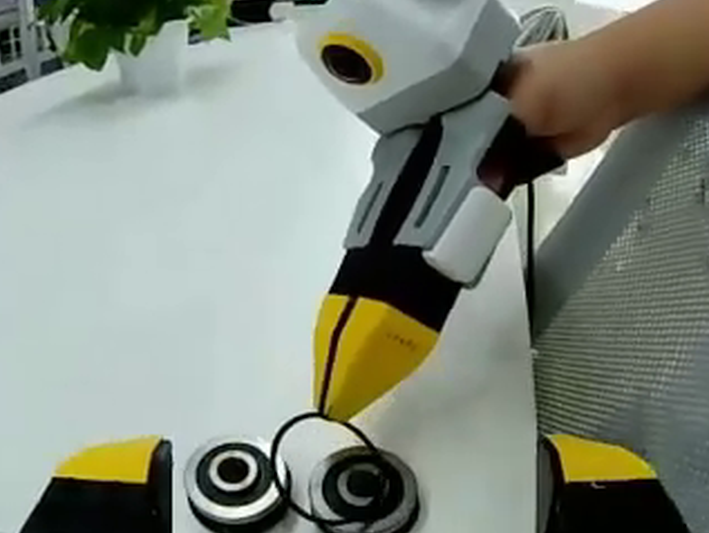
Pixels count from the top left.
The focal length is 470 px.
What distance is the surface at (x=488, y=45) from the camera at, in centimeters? The camera is 16.0 cm from the surface at (x=488, y=45).
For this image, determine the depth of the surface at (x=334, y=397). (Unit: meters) I'd say 0.166 m.
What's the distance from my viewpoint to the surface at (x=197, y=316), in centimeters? It's 27.9 cm away.
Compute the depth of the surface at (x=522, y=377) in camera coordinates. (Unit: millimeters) 240 mm.
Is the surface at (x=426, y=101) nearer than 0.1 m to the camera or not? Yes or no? no
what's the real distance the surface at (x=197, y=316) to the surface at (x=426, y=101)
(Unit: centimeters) Estimated: 18.7 cm.
